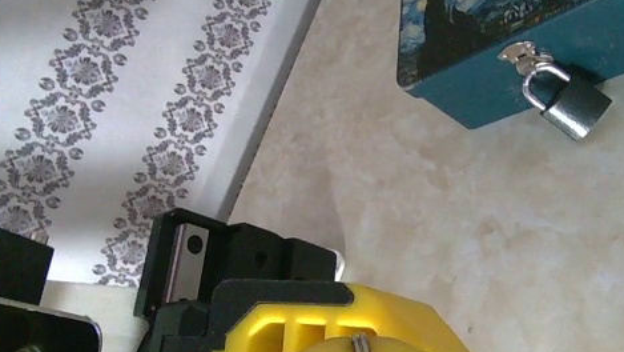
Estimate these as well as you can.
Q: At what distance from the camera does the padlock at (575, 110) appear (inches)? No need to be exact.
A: 12 inches.
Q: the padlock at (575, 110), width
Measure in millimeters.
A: 29 millimeters.
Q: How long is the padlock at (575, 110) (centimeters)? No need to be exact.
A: 5 centimeters.
